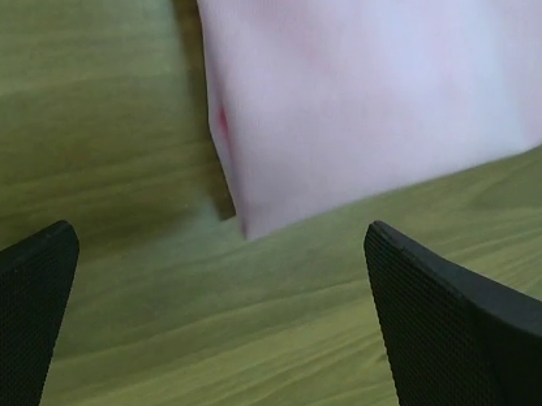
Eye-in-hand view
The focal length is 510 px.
The range from the camera to the spot at pixel (519, 102) is 0.218m.
The z-distance from the camera to the spot at pixel (489, 270) is 0.263m.
The distance between the camera and the spot at pixel (86, 167) comes out to 0.158m.
The camera is separated from the spot at pixel (427, 289) by 0.104m.
